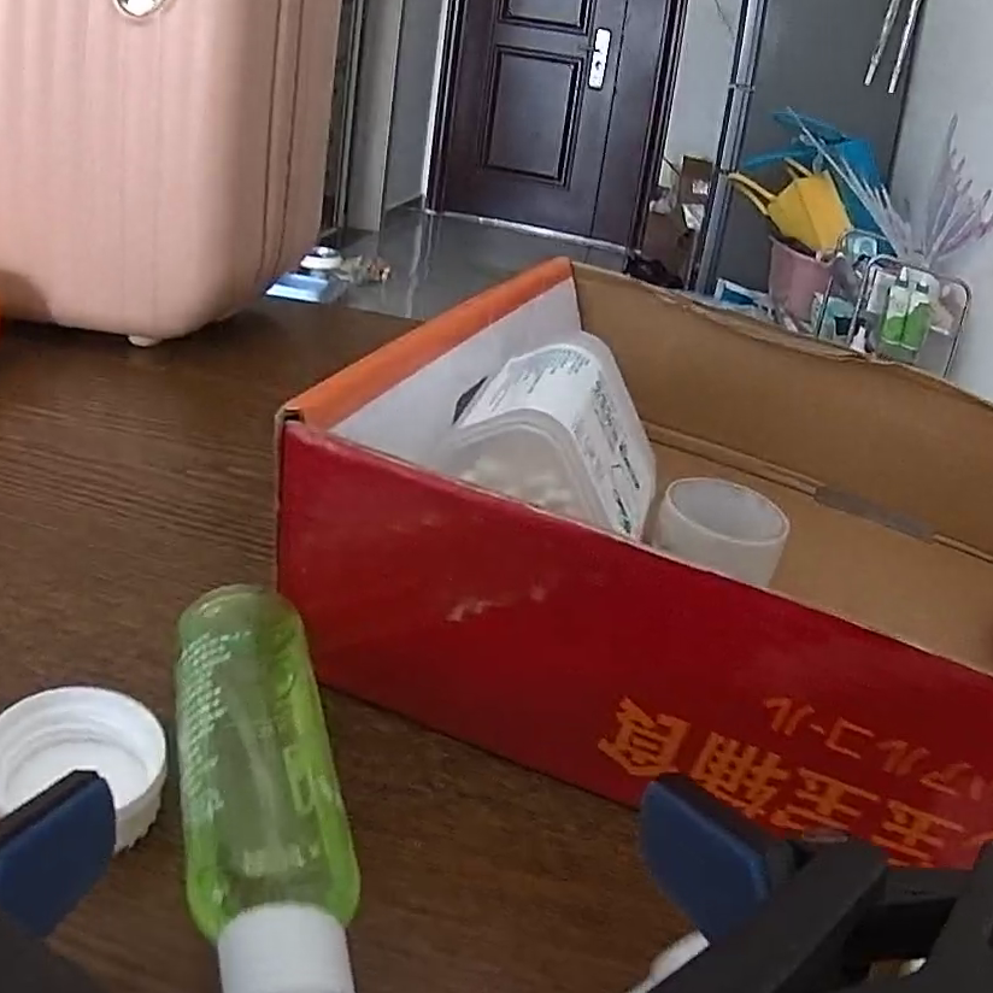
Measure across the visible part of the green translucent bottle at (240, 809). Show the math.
True span ~ 3.0 cm
Endpoints: (183, 813), (341, 802)
Span in pixels = sqrt((341 - 183)**2 + (813 - 802)**2) = 158 px
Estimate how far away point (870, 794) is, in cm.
16.6
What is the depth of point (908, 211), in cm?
202.7
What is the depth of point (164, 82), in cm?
33.1
